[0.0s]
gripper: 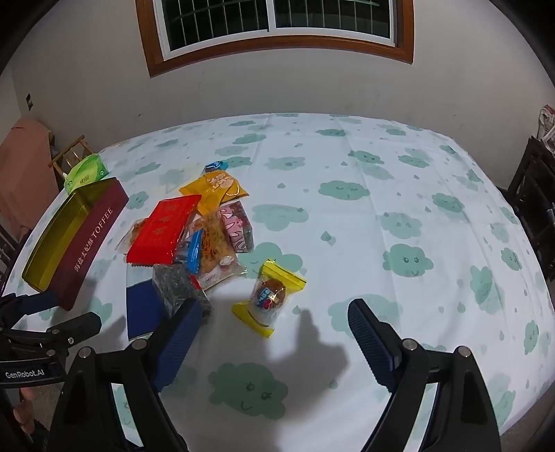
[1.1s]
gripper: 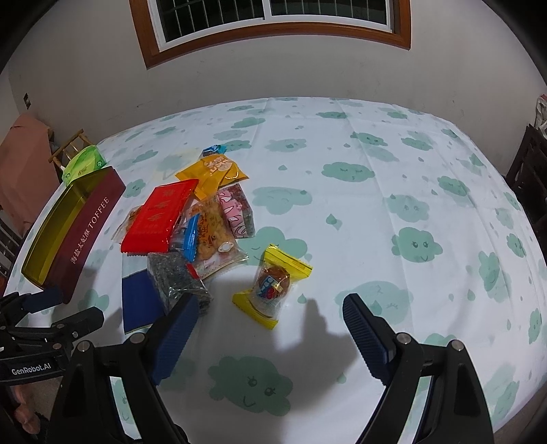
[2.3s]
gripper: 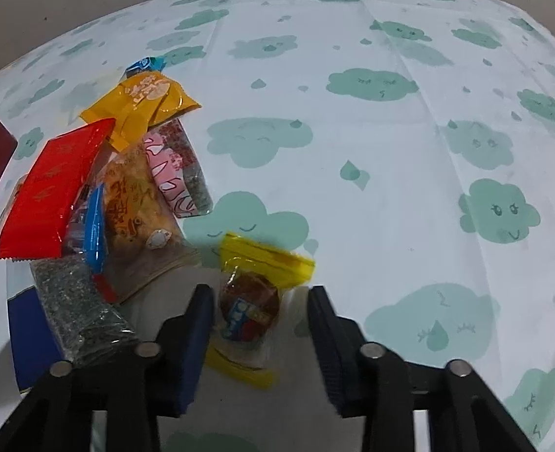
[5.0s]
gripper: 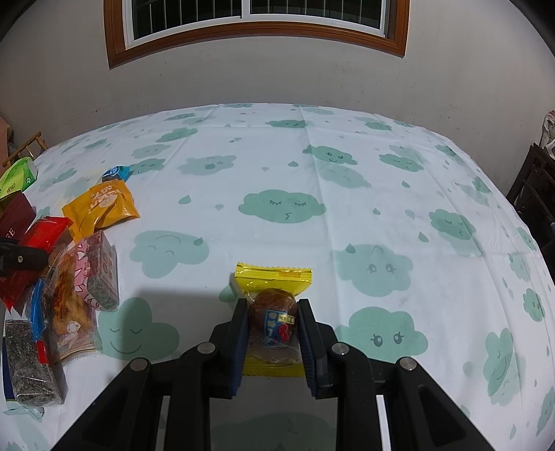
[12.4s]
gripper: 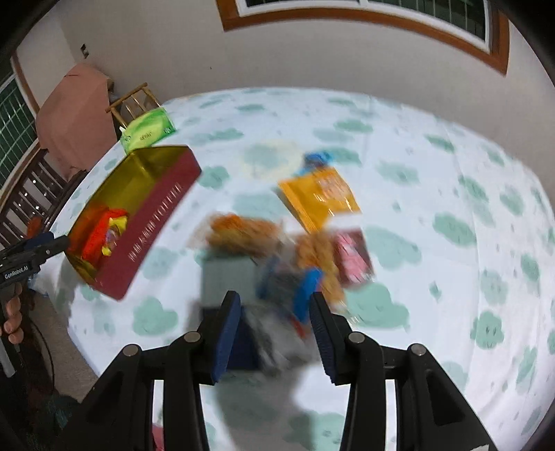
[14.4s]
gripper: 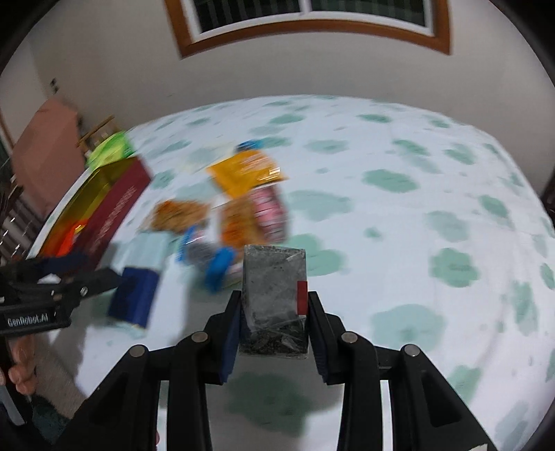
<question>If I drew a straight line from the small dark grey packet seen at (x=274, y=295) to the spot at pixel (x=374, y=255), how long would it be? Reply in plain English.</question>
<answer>About 4.7 in apart.</answer>
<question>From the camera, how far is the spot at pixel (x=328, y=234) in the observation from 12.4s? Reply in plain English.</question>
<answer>I'd say 7.7 in.</answer>
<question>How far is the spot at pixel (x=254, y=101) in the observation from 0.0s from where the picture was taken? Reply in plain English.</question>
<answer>40.6 in or so.</answer>
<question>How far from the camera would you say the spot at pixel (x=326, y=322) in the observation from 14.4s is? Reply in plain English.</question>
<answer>I'd estimate 3.2 in.</answer>
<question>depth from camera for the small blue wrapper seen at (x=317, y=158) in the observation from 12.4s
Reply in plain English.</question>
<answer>10.0 in from the camera.</answer>
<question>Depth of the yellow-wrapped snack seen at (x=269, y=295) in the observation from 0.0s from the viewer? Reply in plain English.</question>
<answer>6.7 in.</answer>
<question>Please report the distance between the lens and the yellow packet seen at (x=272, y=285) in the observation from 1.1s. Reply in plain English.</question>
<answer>6.0 in.</answer>
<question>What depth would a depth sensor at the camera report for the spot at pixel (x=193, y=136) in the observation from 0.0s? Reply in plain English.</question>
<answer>I'd say 18.3 in.</answer>
